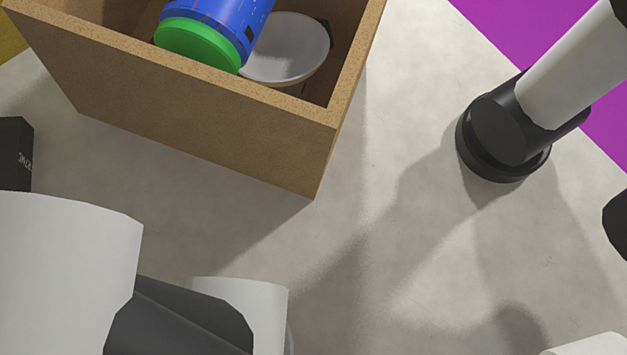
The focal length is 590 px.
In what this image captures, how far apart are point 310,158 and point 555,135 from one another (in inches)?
10.47

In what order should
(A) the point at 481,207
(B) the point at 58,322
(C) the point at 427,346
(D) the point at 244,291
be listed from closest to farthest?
(B) the point at 58,322 < (D) the point at 244,291 < (C) the point at 427,346 < (A) the point at 481,207

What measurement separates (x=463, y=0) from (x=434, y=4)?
32.44 inches

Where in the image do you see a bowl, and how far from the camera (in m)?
(287,50), 0.627 m

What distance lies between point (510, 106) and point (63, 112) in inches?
20.06

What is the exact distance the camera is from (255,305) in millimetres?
462

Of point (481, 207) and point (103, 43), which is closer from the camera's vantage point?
point (103, 43)

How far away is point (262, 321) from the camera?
461 millimetres

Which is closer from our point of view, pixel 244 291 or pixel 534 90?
pixel 244 291

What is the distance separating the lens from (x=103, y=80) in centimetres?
56.9

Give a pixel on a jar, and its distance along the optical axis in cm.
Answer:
(213, 30), 50.7 cm

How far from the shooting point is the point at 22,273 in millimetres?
241

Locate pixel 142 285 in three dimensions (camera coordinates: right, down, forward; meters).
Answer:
(-0.096, 0.061, 0.327)

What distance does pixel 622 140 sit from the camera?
1456 mm

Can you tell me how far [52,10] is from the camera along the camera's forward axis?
0.492 m

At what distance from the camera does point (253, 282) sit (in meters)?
0.465

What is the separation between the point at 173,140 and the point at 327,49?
0.688 feet

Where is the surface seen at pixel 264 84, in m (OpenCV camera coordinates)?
(-0.048, -0.091, 0.574)

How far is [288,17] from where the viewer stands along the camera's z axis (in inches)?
24.65
